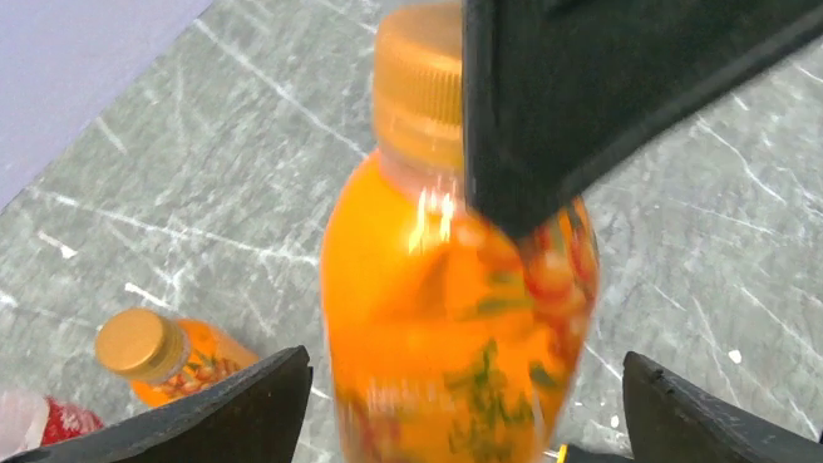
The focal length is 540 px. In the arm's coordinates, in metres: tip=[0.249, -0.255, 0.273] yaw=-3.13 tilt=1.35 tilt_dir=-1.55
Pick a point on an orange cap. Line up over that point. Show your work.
Orange cap: pixel (420, 31)
Spot straight below the gripper: (465, 363)
Error right in the picture ~ 0.000 m
Error up in the picture ~ 0.026 m
Picture right, in the arm's axes = (cos(yaw), sin(yaw)) = (cos(-3.13), sin(-3.13)) = (-1.000, -0.012)
Picture up, in the arm's axes = (-sin(yaw), cos(yaw)) = (0.012, -1.000)
Move = error right * picture right + error up * picture up = 0.000 * (-1.000, -0.012) + 0.026 * (0.012, -1.000) = (0.000, -0.026) m
Target = tip + move = (0.249, -0.255) + (0.000, -0.026) = (0.249, -0.281) m
Length of the move = sqrt(0.000**2 + (-0.026)**2) = 0.026 m
Lined up already (within 0.02 m)? 0.026 >= 0.02, so no
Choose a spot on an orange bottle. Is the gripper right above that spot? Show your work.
Orange bottle: pixel (173, 355)
Spot straight below the gripper: (465, 363)
Error right in the picture ~ -0.189 m
Error up in the picture ~ 0.059 m
Picture right, in the arm's axes = (cos(yaw), sin(yaw)) = (cos(-3.13), sin(-3.13)) = (-1.000, -0.012)
Picture up, in the arm's axes = (-sin(yaw), cos(yaw)) = (0.012, -1.000)
Move = error right * picture right + error up * picture up = -0.189 * (-1.000, -0.012) + 0.059 * (0.012, -1.000) = (0.190, -0.057) m
Target = tip + move = (0.249, -0.255) + (0.190, -0.057) = (0.439, -0.312) m
Length of the move = sqrt(0.190**2 + (-0.057)**2) = 0.198 m
Lined up (within 0.02 m)? 0.198 >= 0.02, so no
